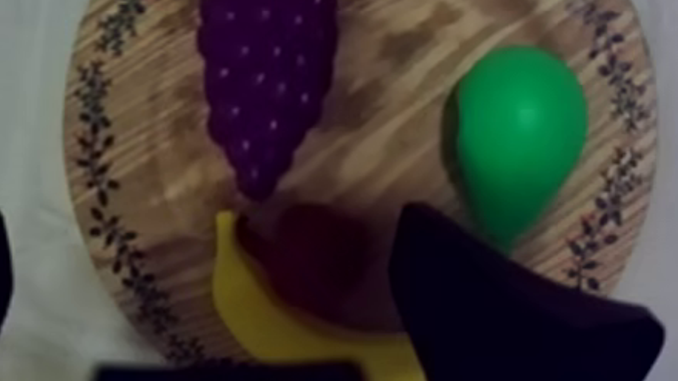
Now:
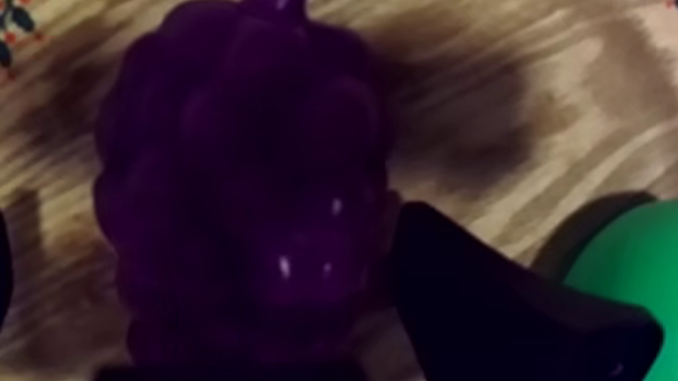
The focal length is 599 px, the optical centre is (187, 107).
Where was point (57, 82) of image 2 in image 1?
[181, 2]
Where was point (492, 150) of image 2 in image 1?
[410, 33]
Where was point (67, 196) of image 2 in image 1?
[181, 65]
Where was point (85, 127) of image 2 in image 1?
[193, 27]
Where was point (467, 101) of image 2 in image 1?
[393, 6]
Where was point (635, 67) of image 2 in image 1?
out of view
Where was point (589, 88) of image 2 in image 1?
out of view
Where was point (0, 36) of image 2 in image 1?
out of view
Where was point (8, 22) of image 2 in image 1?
out of view
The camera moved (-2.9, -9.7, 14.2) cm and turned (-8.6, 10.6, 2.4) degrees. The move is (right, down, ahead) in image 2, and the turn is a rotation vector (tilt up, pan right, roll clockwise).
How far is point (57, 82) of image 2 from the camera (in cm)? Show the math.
Match in image 1: (181, 2)
Lens distortion: small
With the camera's turn undone = (181, 2) rotated by (8.6, -10.6, -2.4) degrees = (59, -95)
Parallax in y = -95 - 82 = -177 px
Pixels from centre = -95 - 107 = -202 px
Depth = (focal length × move down - pixels from centre × move ahead) / parallax = (599 × (-9.7) - (-202) × 14.2) / (-177) = (-5810.3 - (-2868.4)) / (-177) = -2941.9 / (-177) = 16.6 cm
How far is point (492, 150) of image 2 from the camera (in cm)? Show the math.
Match in image 1: (410, 33)
Lens distortion: too large to triangulate
Estimated depth ≈ 15.3 cm
